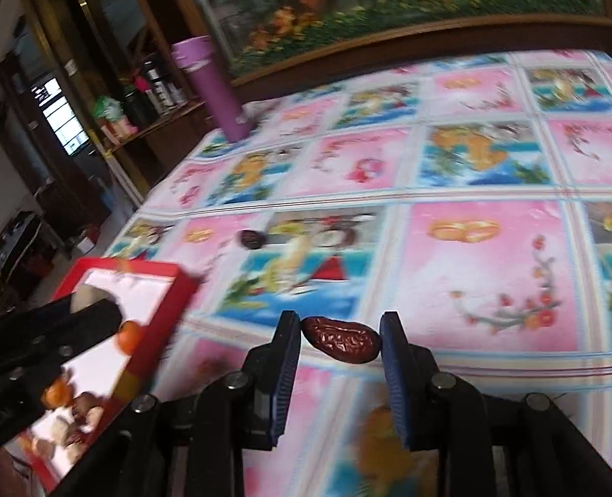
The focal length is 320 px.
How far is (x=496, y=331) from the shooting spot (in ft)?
0.501

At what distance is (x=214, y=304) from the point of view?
0.884ft

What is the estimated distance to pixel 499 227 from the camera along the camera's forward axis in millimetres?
200

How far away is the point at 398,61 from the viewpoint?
103.1 cm

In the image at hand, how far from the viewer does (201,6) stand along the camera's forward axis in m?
1.137

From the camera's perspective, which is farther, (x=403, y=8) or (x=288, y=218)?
(x=403, y=8)

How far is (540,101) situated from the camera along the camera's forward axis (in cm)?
28.7

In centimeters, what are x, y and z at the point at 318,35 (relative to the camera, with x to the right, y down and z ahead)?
(3.2, -89.4, 112.7)

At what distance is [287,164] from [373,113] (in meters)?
0.145

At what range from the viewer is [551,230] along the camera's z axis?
176 millimetres

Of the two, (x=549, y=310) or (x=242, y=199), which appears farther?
(x=242, y=199)

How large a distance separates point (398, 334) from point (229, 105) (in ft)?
1.777

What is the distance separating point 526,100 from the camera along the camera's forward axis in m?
0.298

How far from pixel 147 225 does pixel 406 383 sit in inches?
18.60

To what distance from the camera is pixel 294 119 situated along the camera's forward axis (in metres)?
0.518

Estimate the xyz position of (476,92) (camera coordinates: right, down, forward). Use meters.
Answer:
(0.227, -0.212, 0.349)

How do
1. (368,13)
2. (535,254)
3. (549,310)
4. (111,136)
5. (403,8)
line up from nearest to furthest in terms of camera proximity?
(549,310) < (535,254) < (403,8) < (368,13) < (111,136)

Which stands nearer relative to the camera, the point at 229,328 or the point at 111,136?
the point at 229,328

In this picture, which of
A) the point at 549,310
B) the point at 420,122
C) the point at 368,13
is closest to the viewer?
the point at 549,310

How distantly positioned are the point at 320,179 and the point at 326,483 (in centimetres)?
28.7

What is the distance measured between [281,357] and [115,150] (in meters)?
2.307

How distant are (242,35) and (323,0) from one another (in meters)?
0.448

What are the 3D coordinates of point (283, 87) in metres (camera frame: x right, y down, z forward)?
(-0.111, -0.707, 1.284)
